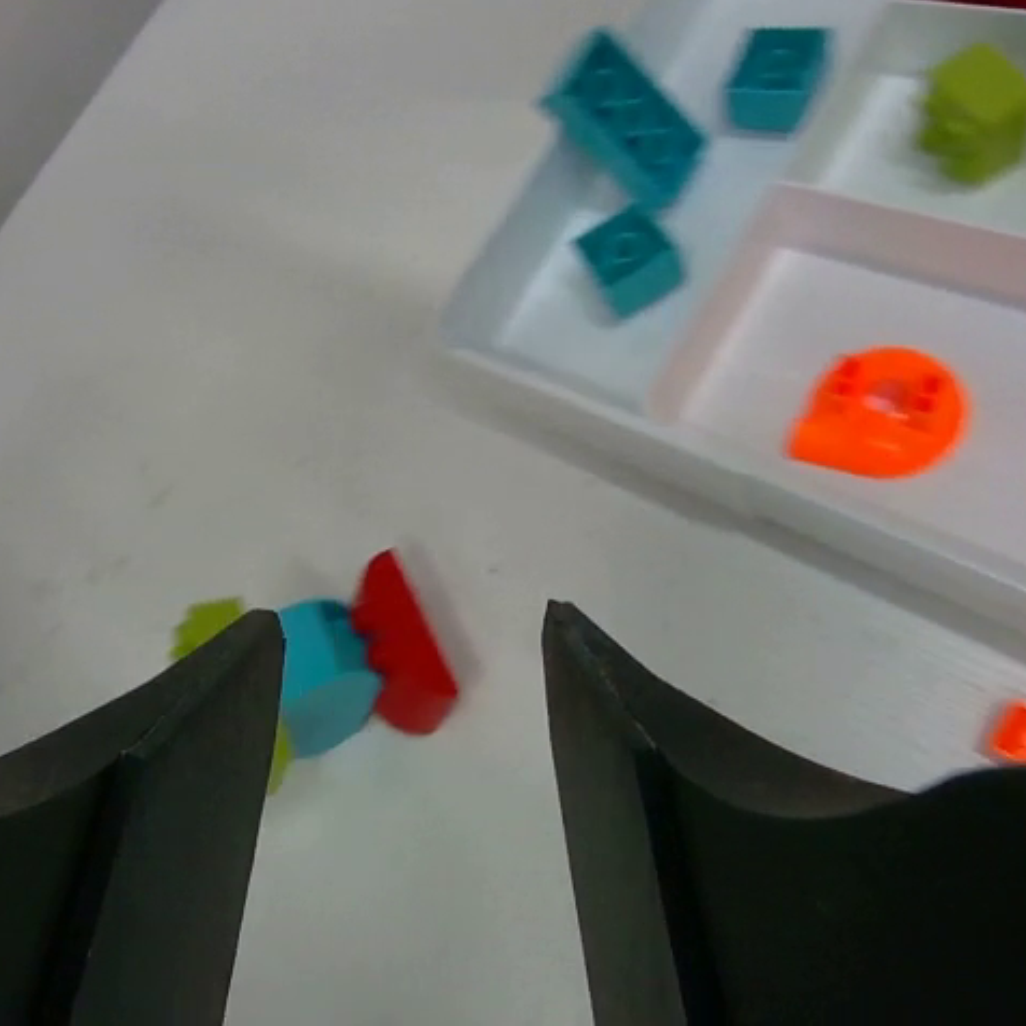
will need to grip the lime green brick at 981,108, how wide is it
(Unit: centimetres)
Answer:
4.3 cm
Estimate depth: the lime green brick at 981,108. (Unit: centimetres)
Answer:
26.8 cm
